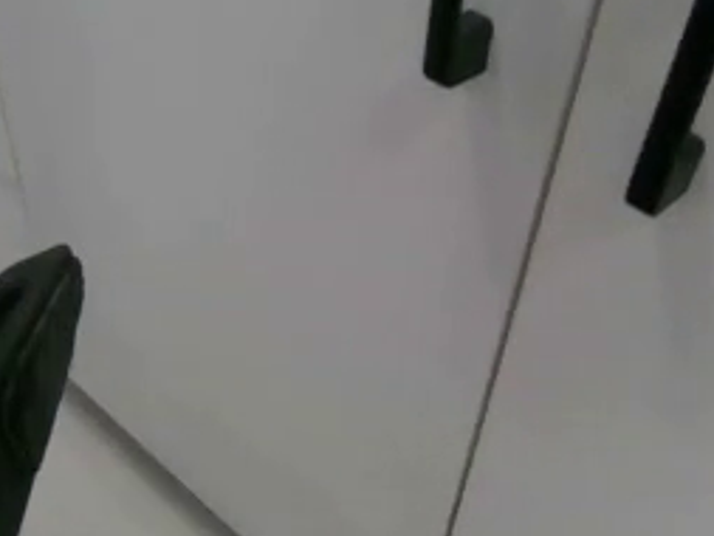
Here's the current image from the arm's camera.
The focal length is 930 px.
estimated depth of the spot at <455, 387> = 41cm
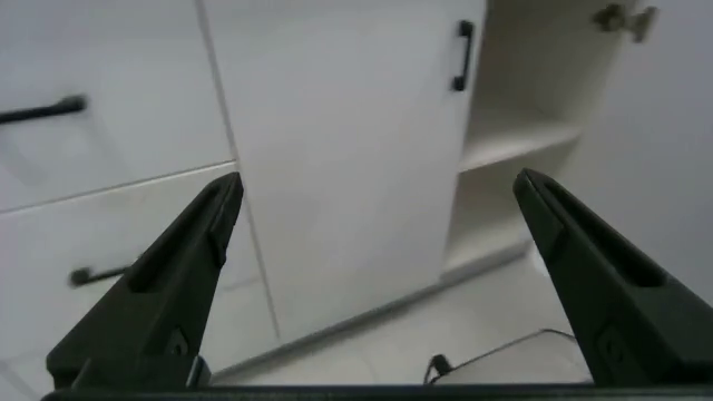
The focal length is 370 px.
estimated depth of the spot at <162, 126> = 43cm
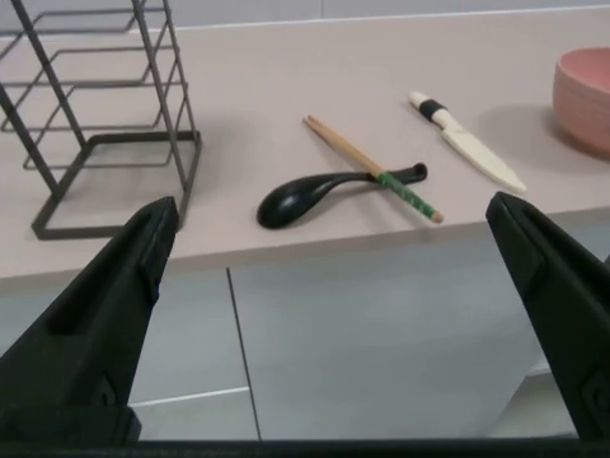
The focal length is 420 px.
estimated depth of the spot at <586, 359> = 8cm
